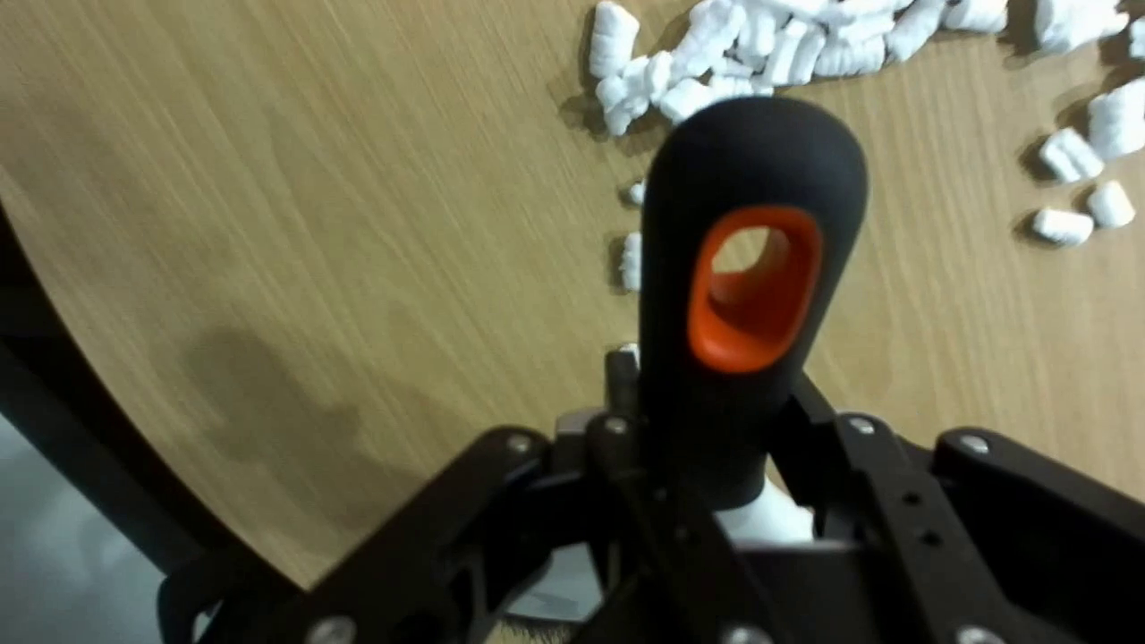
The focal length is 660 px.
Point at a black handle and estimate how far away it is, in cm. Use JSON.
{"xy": [751, 151], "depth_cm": 9.8}
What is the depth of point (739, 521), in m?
0.155
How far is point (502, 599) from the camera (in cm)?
11.3
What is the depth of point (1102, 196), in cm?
31.2
